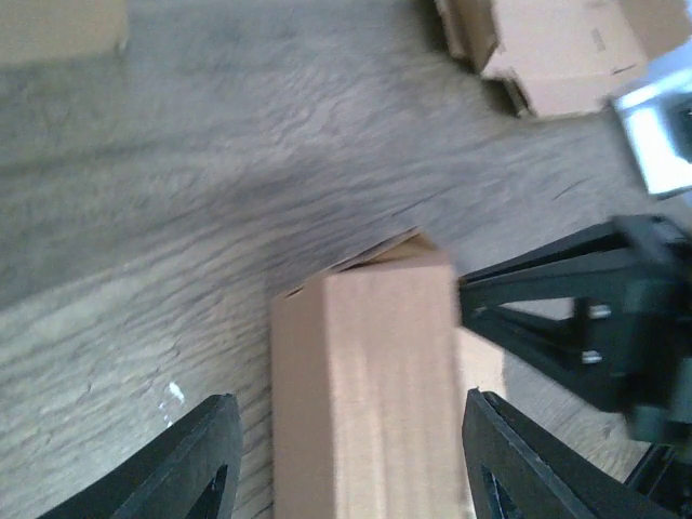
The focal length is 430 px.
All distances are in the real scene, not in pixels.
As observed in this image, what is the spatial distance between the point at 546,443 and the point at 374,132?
0.300 m

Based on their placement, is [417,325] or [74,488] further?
[74,488]

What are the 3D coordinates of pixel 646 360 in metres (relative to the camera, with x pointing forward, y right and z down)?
(0.158, 0.111, 0.037)

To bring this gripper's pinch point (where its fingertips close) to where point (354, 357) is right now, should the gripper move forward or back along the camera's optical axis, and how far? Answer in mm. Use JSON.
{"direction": "forward", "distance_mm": 64}

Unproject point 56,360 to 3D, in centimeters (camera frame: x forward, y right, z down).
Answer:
(21.2, -14.9, 4.9)

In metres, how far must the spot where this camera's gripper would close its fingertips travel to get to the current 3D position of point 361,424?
0.065

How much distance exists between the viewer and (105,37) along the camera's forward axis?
0.244m

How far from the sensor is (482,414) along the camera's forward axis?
8.2 centimetres

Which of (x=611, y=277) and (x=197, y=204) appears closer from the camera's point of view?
(x=611, y=277)

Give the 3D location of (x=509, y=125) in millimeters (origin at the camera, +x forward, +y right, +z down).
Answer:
(411, 155, -134)

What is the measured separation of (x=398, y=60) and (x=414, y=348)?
0.292 meters

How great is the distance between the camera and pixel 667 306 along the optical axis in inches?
5.86

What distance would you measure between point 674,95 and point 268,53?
0.844ft

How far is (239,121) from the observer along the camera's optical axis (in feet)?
0.937

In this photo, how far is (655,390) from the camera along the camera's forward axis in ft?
0.506

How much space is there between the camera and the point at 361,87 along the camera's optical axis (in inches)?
13.35

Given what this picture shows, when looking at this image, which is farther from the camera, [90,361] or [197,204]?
[197,204]

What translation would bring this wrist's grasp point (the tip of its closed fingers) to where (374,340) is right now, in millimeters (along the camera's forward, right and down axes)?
(65, 9, -6)

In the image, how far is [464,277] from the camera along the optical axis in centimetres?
20.5

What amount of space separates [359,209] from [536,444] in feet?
0.843

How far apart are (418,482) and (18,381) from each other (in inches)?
7.63

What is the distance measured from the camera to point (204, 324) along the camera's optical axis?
0.247 meters

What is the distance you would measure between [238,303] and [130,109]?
13.5 centimetres

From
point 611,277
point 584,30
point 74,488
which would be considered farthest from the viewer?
point 584,30

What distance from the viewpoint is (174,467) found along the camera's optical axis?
62 mm

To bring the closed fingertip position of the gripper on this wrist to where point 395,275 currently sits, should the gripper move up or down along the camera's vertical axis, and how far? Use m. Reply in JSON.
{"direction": "up", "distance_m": 0.030}

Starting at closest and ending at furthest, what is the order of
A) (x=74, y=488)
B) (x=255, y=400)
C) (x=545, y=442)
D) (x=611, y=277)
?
(x=545, y=442), (x=611, y=277), (x=74, y=488), (x=255, y=400)
